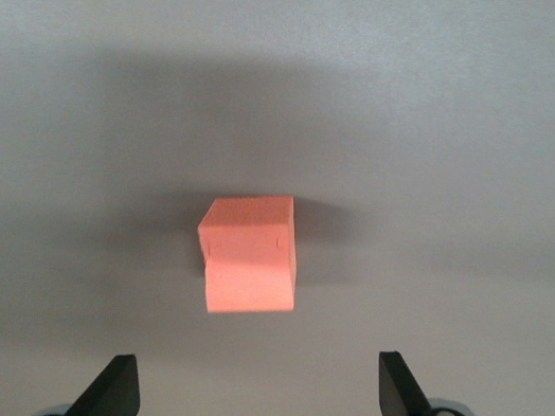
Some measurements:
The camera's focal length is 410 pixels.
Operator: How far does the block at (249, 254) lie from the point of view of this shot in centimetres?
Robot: about 27.0cm
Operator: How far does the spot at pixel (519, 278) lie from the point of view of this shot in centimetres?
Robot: about 32.7cm
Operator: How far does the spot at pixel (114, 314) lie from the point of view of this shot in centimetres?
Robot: about 36.3cm
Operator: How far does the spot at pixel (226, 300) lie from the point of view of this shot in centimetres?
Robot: about 28.1cm
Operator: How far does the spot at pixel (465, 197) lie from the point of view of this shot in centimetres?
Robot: about 30.8cm
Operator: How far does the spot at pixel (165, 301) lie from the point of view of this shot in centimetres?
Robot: about 35.5cm
